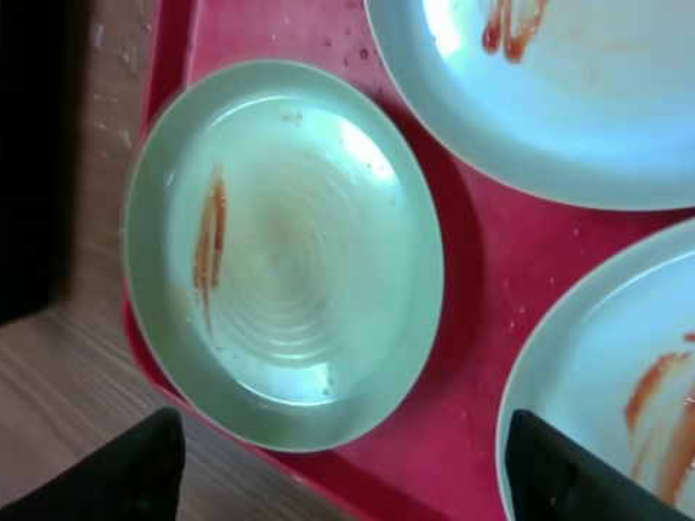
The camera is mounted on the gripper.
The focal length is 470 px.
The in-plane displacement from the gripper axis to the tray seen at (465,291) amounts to 5.0 centimetres right and 2.4 centimetres down.
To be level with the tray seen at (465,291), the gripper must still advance 10.3 centimetres.
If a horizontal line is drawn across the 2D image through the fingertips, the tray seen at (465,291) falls above it.
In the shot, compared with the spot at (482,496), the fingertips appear higher.
